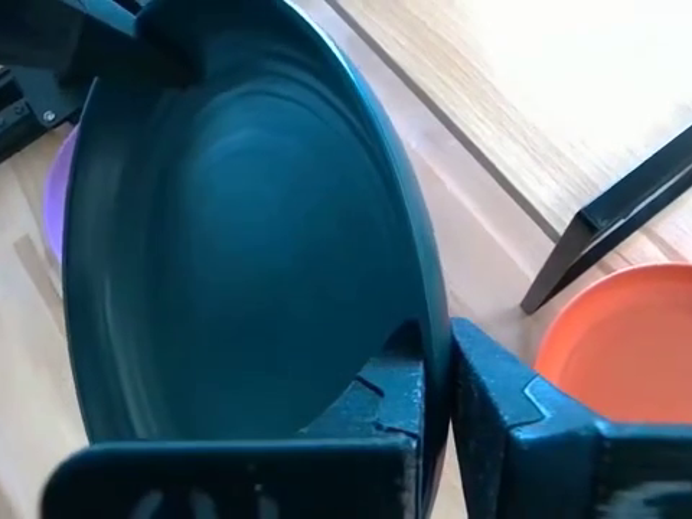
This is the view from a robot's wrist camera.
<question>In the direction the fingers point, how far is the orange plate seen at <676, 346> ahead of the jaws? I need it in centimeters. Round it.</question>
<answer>18 cm</answer>
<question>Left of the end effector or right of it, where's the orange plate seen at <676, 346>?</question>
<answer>Right</answer>
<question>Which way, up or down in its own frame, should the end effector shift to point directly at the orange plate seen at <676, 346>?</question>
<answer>Down</answer>
